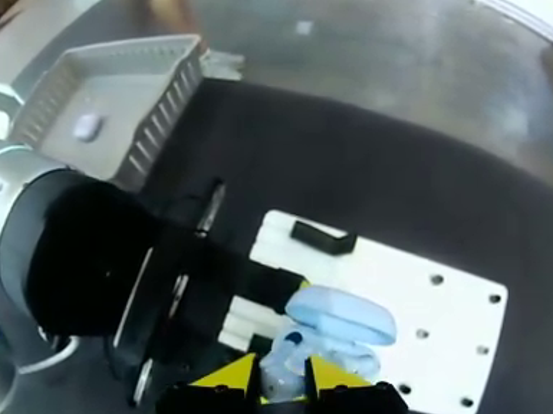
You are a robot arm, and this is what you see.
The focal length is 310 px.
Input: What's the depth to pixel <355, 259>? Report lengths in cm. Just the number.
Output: 30.4
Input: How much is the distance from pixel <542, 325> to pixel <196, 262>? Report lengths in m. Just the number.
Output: 0.393
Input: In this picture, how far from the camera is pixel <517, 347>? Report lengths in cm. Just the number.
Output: 24.2
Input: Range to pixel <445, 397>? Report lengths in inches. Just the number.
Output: 9.2
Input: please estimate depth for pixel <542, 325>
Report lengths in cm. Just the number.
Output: 24.4
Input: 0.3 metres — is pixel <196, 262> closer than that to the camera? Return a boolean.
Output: true
